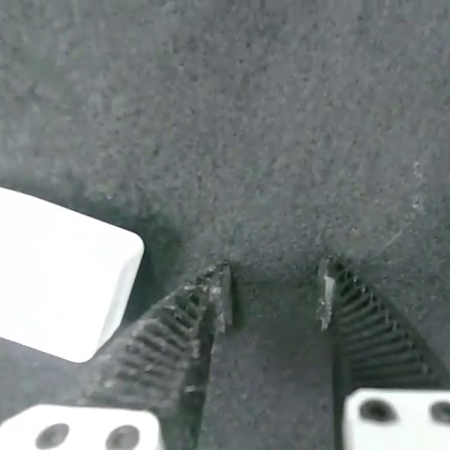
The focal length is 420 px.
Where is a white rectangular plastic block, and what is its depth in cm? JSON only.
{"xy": [57, 269], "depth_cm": 10.0}
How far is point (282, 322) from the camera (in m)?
0.13
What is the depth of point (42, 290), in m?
0.10
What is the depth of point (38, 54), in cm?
10.6
